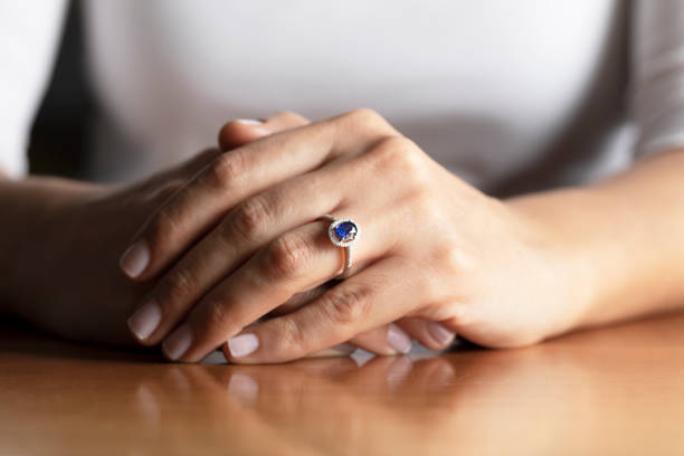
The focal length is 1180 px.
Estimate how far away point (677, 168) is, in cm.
56.4
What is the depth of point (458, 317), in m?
0.44
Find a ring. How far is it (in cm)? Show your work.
Location: (343, 238)
Edges: (340, 219), (345, 276)
Apparent size = √((345 - 340)² + (276 - 219)²) = 57 px
Real size ≈ 2.0 cm
Distance = focal length × real size / apparent size = 1180 × 2.0 / 57 = 41.4 cm
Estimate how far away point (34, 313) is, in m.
0.49
